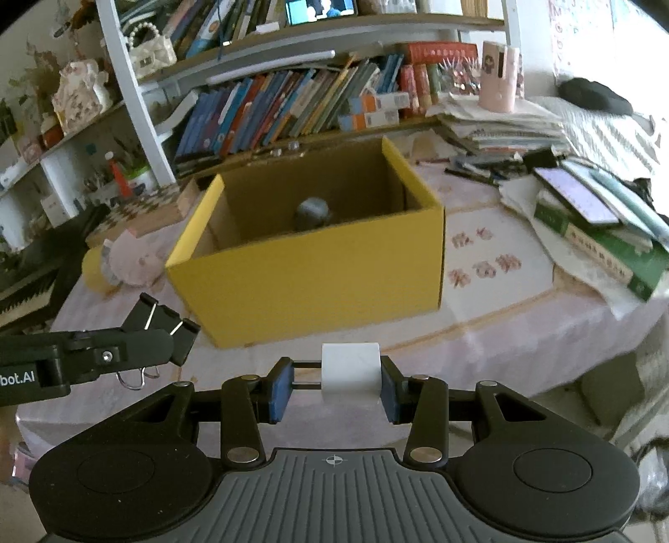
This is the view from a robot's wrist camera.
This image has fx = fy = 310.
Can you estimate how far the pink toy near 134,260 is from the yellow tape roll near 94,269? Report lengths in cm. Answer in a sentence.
The 3D distance between the yellow tape roll near 94,269 and the pink toy near 134,260 comes to 8.6 centimetres.
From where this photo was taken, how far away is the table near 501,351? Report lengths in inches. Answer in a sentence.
In camera coordinates, the table near 501,351 has a depth of 10.2 inches.
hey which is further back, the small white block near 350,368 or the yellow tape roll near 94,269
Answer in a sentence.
Out of the small white block near 350,368 and the yellow tape roll near 94,269, the one further from the camera is the yellow tape roll.
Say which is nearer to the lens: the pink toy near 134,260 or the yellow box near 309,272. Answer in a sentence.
In the comparison between the pink toy near 134,260 and the yellow box near 309,272, the closer to the camera is the yellow box.
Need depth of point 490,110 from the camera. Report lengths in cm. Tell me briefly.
From the lens, point 490,110 is about 55.2 centimetres away.
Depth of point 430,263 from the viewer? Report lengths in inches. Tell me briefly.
Point 430,263 appears at a camera distance of 10.3 inches.
